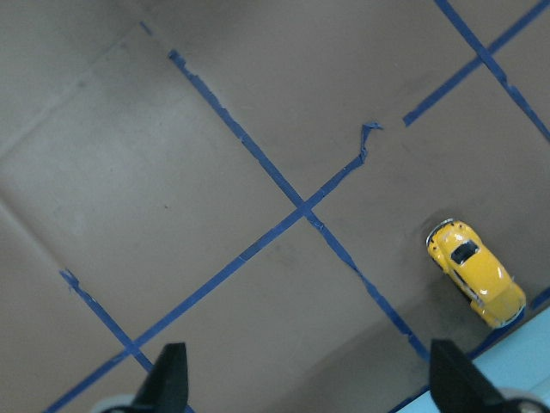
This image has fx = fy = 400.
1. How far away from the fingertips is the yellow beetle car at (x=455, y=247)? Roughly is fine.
around 280 mm
